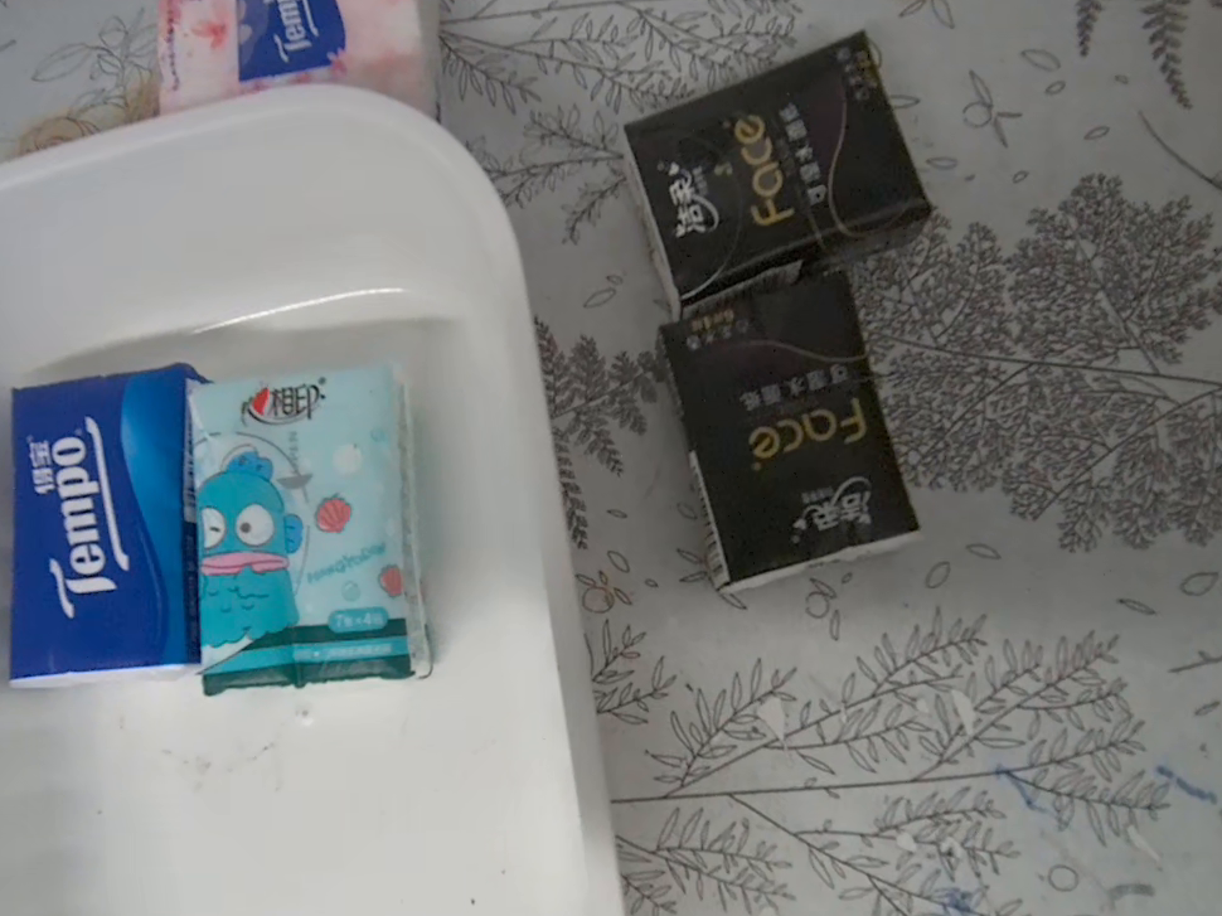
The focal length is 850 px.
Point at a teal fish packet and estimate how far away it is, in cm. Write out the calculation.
Pixel: (308, 565)
Edge pixels: (291, 377), (317, 682)
Span in pixels = sqrt((317 - 291)**2 + (682 - 377)**2) = 306 px
Physical span ~ 6.9 cm
Depth = focal length * physical span / span in pixels = 850 * 6.9 / 306 = 19.2 cm
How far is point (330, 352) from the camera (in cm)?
24.1
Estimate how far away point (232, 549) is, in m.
0.203
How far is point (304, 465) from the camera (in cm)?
20.3
